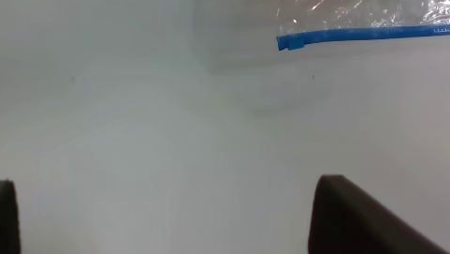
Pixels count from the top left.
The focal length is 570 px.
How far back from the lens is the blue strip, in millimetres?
490 mm
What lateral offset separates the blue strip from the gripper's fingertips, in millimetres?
Right: 223 mm
